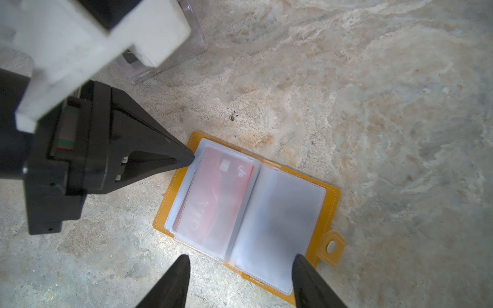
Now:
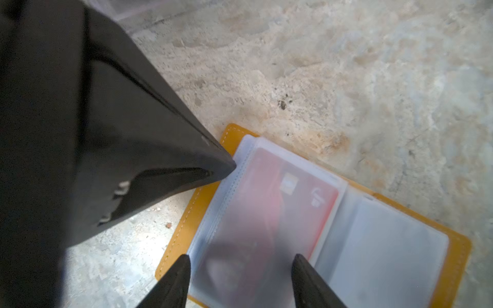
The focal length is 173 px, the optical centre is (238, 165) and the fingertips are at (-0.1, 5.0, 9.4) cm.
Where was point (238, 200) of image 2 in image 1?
[197, 177]
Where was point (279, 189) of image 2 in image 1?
[219, 169]
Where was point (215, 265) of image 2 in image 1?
[185, 217]
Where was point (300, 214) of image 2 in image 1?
[232, 182]
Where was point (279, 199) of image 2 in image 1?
[219, 174]
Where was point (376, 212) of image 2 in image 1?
[280, 177]
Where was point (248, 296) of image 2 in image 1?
[207, 231]
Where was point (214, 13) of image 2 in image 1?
[191, 64]
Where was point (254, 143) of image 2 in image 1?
[205, 143]
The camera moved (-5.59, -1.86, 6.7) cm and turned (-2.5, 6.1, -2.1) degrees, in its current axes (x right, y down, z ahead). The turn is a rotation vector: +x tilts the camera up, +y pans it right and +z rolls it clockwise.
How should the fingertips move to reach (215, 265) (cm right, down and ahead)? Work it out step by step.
In image 1: (185, 217)
Lens distortion: small
Corrected for the turn = (185, 217) rotated by (2.5, -6.1, 2.1) degrees = (163, 208)
Parallax in y = 208 - 265 = -57 px
Pixels from centre = 208 - 165 = 43 px
Depth = (focal length * move down - pixels from centre * move ahead) / parallax = (173 * (-1.86) - 43 * 6.7) / (-57) = (-321.78 - 288.1) / (-57) = -609.88 / (-57) = 10.7 cm
Right of the camera: about -1.4 cm
Down from the camera: about 5.7 cm
Offset = (right, down, depth) - fingertips = (-1.4, 5.7, 10.7) - (-0.1, 5.0, 9.4) = (-1.3, 0.7, 1.3) cm
Between the fingers? maybe
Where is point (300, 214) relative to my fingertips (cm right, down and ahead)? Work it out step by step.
In image 1: (232, 182)
Lens distortion: small
Corrected for the turn = (232, 182) rotated by (2.5, -6.1, 2.1) degrees = (213, 174)
Parallax in x = 213 - 300 = -87 px
Pixels from centre = 213 - 238 = -25 px
Depth = (focal length * move right - pixels from centre * move ahead) / parallax = (173 * (-5.59) - (-25) * 6.7) / (-87) = (-967.07 - (-167.5)) / (-87) = -799.57 / (-87) = 9.2 cm
Right of the camera: about 3.3 cm
Down from the camera: about 2.4 cm
Offset = (right, down, depth) - fingertips = (3.3, 2.4, 9.2) - (-0.1, 5.0, 9.4) = (3.4, -2.6, -0.2) cm
Between the fingers? no
